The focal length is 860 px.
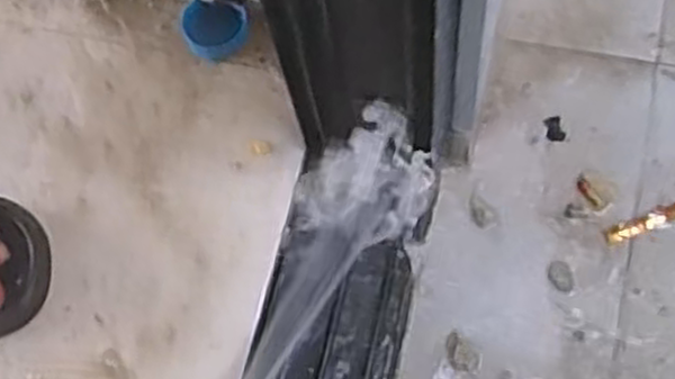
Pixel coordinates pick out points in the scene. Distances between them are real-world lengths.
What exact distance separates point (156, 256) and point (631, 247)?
388 millimetres

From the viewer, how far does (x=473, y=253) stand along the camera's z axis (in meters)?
0.723

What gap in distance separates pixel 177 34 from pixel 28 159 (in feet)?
0.556

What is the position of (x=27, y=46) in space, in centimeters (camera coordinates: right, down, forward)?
(-28.3, -13.0, 77.4)

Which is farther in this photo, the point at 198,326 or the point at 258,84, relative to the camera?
the point at 258,84

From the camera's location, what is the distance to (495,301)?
2.329 feet

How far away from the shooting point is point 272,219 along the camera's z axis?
68.9 centimetres

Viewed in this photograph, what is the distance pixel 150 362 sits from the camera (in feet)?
2.150

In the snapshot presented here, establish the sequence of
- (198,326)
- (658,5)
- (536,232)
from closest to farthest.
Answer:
1. (198,326)
2. (536,232)
3. (658,5)

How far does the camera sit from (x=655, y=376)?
68.2 cm

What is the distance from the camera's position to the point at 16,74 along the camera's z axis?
768 millimetres

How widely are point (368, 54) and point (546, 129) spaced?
0.889 ft

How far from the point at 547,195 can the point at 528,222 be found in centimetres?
2.9

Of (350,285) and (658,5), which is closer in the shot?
(350,285)

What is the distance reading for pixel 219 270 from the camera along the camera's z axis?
0.672m

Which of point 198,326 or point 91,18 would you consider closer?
point 198,326

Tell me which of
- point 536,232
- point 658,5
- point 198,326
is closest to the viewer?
point 198,326

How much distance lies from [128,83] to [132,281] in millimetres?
183

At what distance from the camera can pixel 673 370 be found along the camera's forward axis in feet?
2.237

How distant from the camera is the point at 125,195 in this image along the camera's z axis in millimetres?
710

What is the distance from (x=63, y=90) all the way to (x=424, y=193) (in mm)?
333

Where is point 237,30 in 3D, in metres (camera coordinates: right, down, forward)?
(-0.086, -0.136, 0.736)

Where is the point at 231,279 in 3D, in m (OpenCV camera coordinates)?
(-0.083, 0.070, 0.669)
